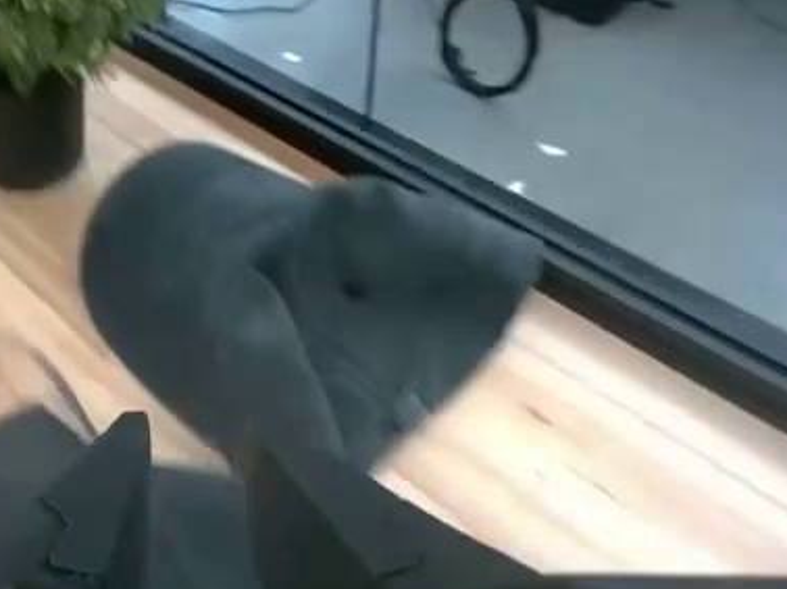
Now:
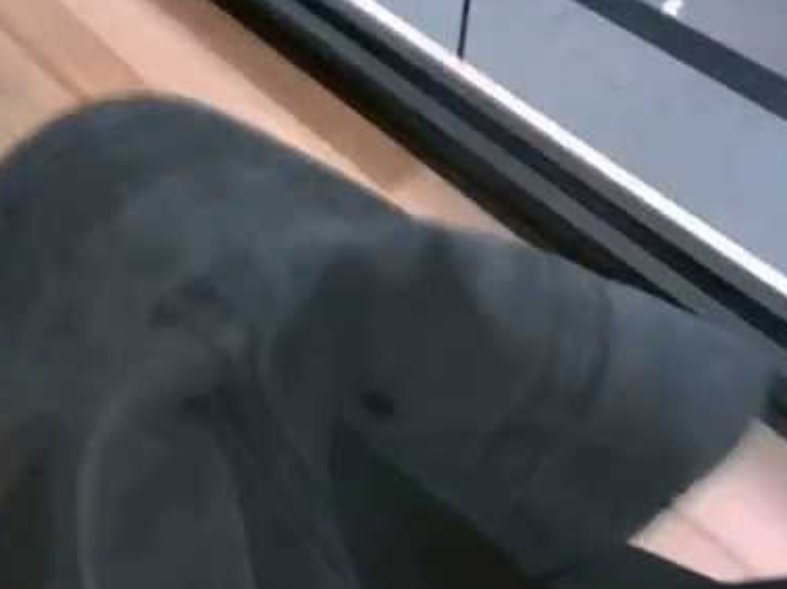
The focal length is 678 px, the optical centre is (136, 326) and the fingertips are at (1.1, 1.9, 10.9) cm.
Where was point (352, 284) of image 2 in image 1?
[341, 207]
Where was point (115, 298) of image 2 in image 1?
[212, 223]
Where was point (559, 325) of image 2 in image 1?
[447, 226]
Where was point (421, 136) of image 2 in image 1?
[353, 166]
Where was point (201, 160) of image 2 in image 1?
[244, 167]
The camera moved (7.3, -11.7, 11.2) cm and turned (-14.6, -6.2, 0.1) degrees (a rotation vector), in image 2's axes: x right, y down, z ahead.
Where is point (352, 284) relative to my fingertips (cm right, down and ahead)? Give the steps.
In image 1: (341, 207)
Lens distortion: small
With the camera's turn undone = (341, 207) rotated by (14.6, 6.2, -0.1) degrees = (446, 6)
Shift in y = 6 − 284 = -278 px
Pixels from centre = 6 − 326 = -320 px
Depth = (focal length × move down − pixels from centre × move ahead) ÷ shift = (678 × (-11.7) − (-320) × 11.2) ÷ (-278) = (-7932.6 − (-3584)) ÷ (-278) = -4348.6 ÷ (-278) = 15.6 cm
Right of the camera = (x − centre x) × depth ÷ focal length = (352 − 136) × 15.6 ÷ 678 = 5.0 cm
Down from the camera = (y − centre y) × depth ÷ focal length = (284 − 326) × 15.6 ÷ 678 = -1.0 cm
Offset = (right, down, depth) − fingertips = (5.0, -1.0, 15.6) − (1.1, 1.9, 10.9) = (3.9, -2.9, 4.7) cm
Would closing now pinch that exact spot? no
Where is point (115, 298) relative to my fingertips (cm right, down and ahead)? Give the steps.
In image 1: (212, 223)
Lens distortion: small
With the camera's turn undone = (212, 223) rotated by (14.6, 6.2, -0.1) degrees = (296, 31)
Shift in y = 31 − 298 = -267 px
Pixels from centre = 31 − 326 = -295 px
Depth = (focal length × move down − pixels from centre × move ahead) ÷ shift = (678 × (-11.7) − (-295) × 11.2) ÷ (-267) = (-7932.6 − (-3304)) ÷ (-267) = -4628.6 ÷ (-267) = 17.3 cm
Right of the camera = (x − centre x) × depth ÷ focal length = (115 − 136) × 17.3 ÷ 678 = -0.5 cm
Down from the camera = (y − centre y) × depth ÷ focal length = (298 − 326) × 17.3 ÷ 678 = -0.7 cm
Offset = (right, down, depth) − fingertips = (-0.5, -0.7, 17.3) − (1.1, 1.9, 10.9) = (-1.6, -2.6, 6.4) cm
Would closing now pinch that exact spot? no
